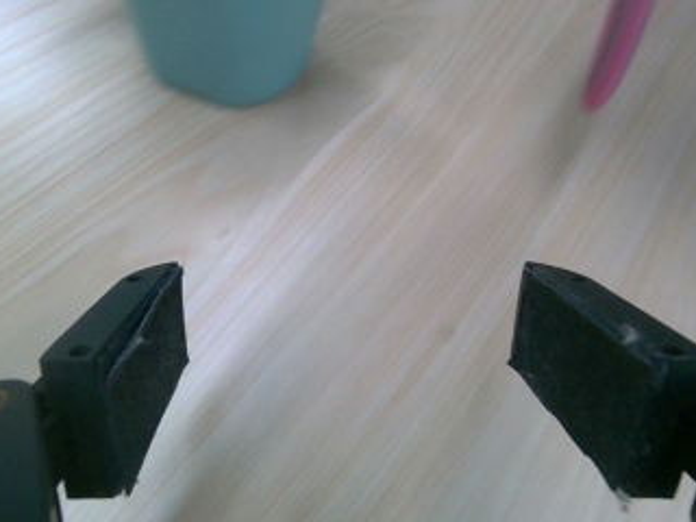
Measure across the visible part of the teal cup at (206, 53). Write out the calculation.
True span ≈ 6.5 cm
Edge pixels: (146, 53), (309, 53)
Span in pixels = 309 − 146 = 163 px
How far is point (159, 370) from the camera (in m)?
0.09
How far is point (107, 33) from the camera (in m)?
0.21
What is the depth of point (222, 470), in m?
0.14
